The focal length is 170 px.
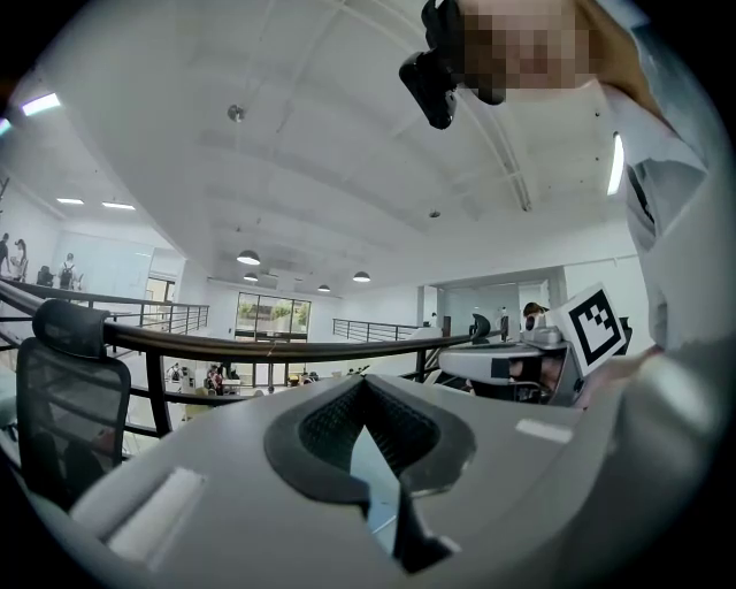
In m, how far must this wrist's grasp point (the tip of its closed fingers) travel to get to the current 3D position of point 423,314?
5.393

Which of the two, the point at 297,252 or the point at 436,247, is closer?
the point at 436,247

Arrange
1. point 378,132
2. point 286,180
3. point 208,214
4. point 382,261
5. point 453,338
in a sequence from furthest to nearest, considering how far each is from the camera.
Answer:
point 382,261 → point 208,214 → point 286,180 → point 378,132 → point 453,338

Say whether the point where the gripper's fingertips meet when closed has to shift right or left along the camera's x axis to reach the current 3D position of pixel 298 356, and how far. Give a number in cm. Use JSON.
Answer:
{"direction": "left", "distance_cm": 27.0}

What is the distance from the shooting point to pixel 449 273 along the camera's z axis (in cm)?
421.1

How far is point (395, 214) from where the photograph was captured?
392.2cm

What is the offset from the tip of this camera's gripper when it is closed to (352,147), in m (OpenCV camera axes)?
(-0.166, -2.299, 2.144)

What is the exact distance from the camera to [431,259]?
15.025ft

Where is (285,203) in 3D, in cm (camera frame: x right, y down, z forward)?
(-174.6, -201.3, 351.4)

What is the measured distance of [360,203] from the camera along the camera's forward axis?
11.731ft

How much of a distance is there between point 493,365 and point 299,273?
6.917m

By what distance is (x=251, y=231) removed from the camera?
4.373 metres

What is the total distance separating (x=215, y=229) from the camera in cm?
392.8

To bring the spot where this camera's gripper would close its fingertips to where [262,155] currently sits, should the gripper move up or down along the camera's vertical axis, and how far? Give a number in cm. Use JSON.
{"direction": "up", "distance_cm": 234.1}

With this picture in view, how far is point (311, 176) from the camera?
2.796 m

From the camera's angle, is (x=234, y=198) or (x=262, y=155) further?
(x=234, y=198)

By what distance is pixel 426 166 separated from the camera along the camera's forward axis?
247.0 cm

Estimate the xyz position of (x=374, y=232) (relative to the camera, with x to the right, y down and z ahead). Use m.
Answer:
(0.330, -1.657, 4.758)

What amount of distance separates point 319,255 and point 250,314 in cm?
350.5

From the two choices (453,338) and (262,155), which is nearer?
(453,338)

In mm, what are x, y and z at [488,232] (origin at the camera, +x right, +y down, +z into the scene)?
(2901, -1354, 3393)

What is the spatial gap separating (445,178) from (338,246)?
3.674 meters

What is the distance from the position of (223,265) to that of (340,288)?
4631mm

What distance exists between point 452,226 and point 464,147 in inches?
92.11

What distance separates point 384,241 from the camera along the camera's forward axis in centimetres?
513.6

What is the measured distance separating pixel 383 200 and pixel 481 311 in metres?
4.455

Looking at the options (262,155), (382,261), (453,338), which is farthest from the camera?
(382,261)
